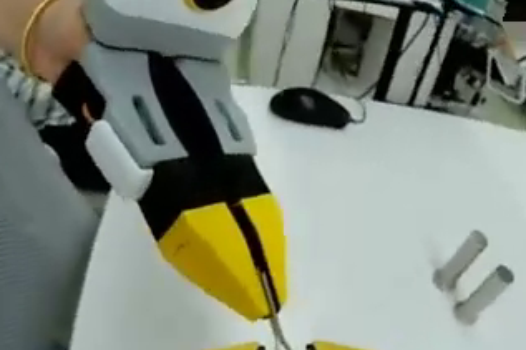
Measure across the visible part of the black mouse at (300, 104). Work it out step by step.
True size ≈ 10.6 cm
Edge pixels: (272, 99), (348, 114)
Size in pixels = √((348 - 272)² + (114 - 99)²) = 77 px
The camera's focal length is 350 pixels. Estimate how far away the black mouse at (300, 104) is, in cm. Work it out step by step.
Depth = focal length · true size / size in pixels = 350 · 10.6 / 77 = 48.2 cm
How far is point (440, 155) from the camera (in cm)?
46.9
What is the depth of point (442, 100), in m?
2.207
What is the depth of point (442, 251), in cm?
32.8
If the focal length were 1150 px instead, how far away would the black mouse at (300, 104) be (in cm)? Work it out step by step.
Depth = focal length · true size / size in pixels = 1150 · 10.6 / 77 = 158.3 cm
